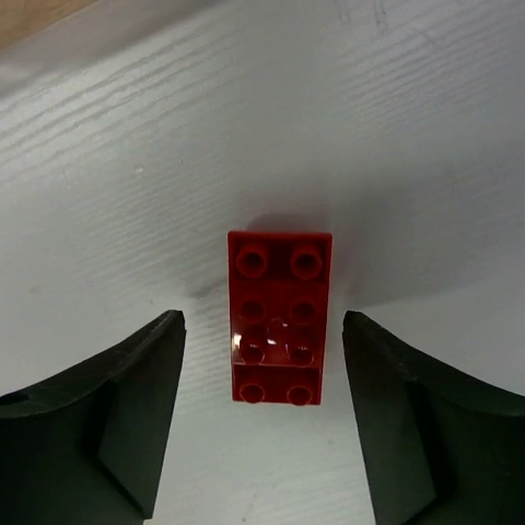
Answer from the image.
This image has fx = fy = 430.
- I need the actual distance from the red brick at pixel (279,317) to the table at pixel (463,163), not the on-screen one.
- about 0.076 m
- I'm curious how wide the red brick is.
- about 0.031 m
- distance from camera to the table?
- about 0.136 m
